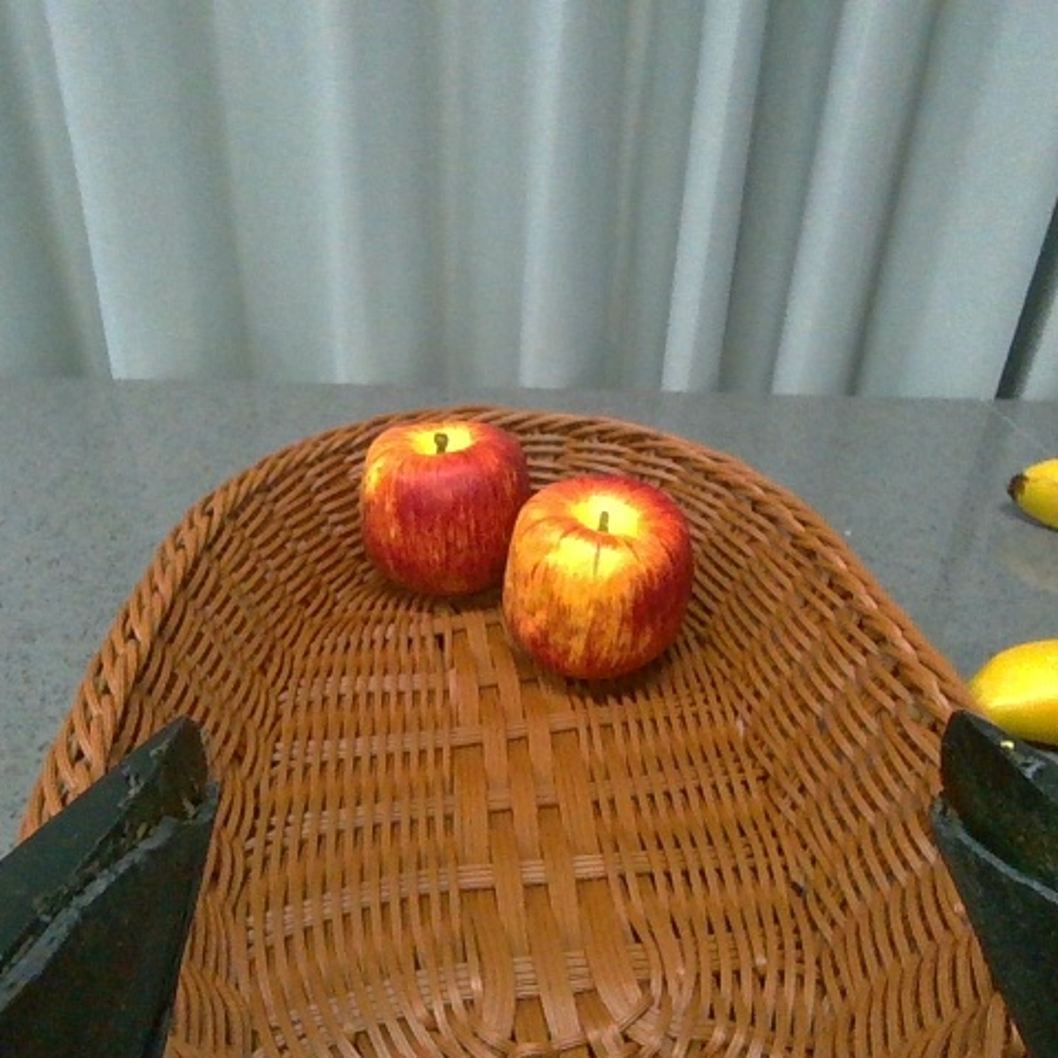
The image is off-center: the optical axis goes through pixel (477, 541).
Using the camera axes x right, y down, z forward, what are the x, y, z coordinates of the apple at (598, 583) in cm?
Answer:
(3.9, 1.3, 28.5)
